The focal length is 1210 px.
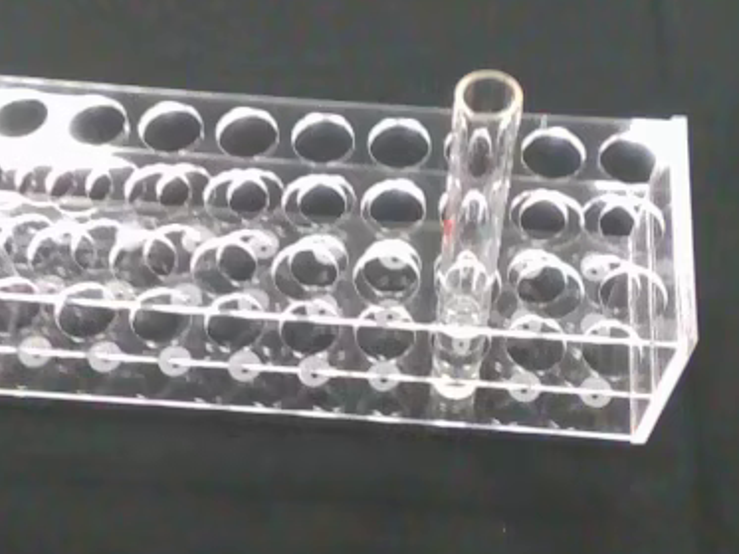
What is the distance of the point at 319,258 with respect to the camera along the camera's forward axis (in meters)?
0.372

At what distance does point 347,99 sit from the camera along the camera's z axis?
0.475 meters

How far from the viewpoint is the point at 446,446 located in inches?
15.69

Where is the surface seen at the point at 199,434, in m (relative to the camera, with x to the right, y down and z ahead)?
(-0.057, 0.052, 0.400)

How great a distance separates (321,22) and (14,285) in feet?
0.603

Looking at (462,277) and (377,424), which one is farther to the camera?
(377,424)

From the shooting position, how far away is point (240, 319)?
39.0 cm

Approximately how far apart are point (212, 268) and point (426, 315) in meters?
0.070

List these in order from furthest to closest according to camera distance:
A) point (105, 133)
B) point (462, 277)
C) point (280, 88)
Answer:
1. point (280, 88)
2. point (105, 133)
3. point (462, 277)

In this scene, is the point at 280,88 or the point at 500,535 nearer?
the point at 500,535

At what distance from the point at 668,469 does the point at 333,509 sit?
4.34 inches

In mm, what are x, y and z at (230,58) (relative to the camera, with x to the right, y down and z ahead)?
(-55, -87, 486)

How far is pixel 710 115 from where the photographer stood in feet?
1.546

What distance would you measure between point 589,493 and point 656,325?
0.234ft

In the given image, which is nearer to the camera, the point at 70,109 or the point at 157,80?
the point at 70,109

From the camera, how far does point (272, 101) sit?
1.255ft

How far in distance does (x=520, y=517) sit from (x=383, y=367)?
67mm

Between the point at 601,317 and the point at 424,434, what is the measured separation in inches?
2.94

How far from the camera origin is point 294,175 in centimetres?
37.5

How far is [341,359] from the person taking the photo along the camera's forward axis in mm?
379

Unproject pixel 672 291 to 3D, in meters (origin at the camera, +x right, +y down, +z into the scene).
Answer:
(0.087, 0.004, 0.347)

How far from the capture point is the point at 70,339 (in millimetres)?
400

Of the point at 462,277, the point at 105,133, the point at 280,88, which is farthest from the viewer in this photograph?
the point at 280,88
